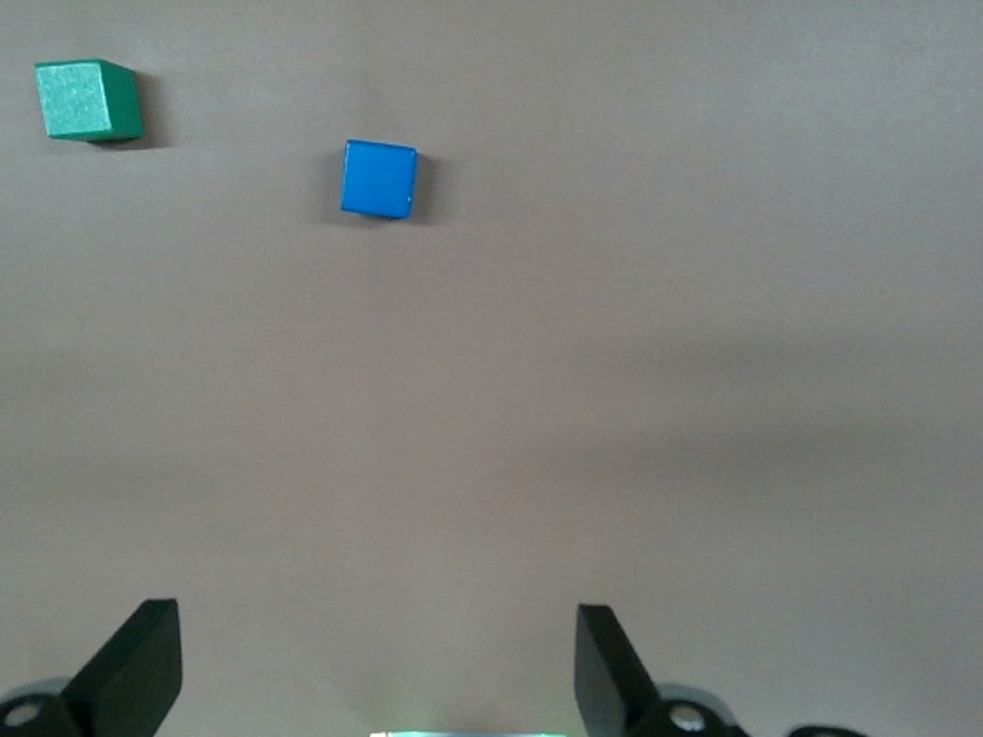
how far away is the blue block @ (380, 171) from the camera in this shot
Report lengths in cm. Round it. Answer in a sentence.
In camera coordinates, the blue block @ (380, 171) has a depth of 48 cm.
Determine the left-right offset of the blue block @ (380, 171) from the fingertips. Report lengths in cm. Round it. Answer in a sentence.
The lateral shift required before the jaws line up with the blue block @ (380, 171) is 2 cm left.
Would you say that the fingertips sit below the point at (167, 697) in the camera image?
No.
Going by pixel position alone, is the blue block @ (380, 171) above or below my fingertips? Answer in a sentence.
In the photo, the blue block @ (380, 171) is above the fingertips.
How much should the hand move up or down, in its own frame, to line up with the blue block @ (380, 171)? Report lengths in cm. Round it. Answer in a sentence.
The TCP, moving up or down in the gripper frame to center on the blue block @ (380, 171), needs to go 17 cm up.
